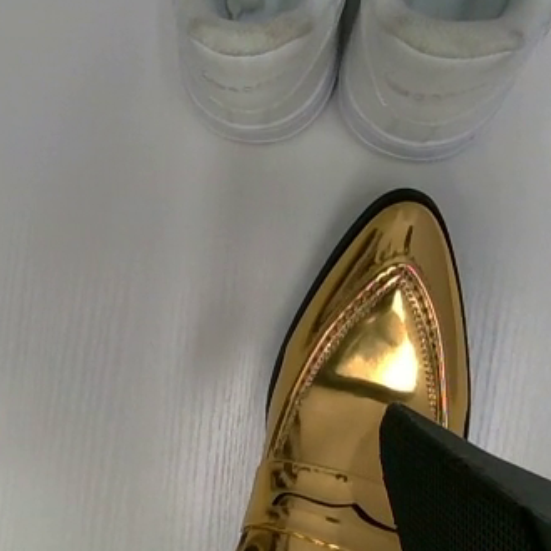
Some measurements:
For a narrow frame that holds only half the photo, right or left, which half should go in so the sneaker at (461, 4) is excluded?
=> Left
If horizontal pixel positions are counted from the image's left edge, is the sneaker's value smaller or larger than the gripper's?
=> Larger
